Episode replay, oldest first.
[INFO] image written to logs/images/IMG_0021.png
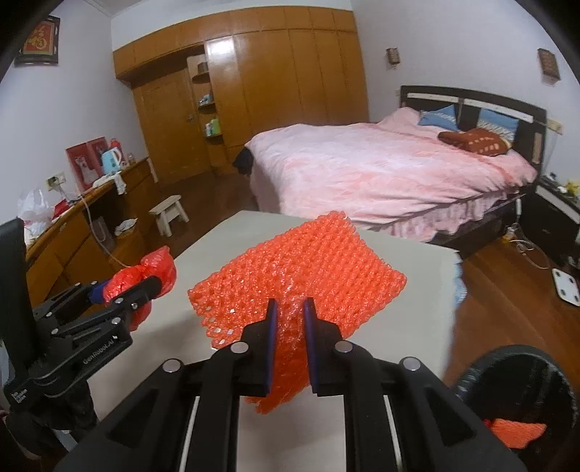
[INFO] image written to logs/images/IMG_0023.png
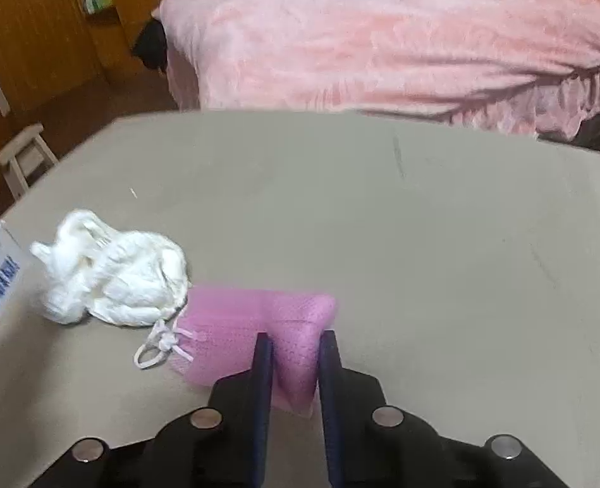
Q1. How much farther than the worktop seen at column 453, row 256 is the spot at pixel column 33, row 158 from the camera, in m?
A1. 1.301 m

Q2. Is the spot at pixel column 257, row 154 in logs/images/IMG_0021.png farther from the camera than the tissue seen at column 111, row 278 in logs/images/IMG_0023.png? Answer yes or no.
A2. yes

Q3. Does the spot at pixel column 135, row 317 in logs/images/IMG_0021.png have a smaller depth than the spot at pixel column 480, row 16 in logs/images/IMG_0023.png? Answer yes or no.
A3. yes

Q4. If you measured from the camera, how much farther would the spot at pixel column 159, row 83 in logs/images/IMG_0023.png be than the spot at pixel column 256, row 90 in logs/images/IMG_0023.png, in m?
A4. 1.855 m

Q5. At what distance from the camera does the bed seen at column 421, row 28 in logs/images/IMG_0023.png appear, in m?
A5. 0.526 m

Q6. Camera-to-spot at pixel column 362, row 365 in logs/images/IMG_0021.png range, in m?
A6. 0.066 m

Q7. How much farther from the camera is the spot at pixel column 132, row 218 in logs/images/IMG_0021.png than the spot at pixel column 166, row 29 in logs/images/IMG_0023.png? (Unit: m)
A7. 0.513 m

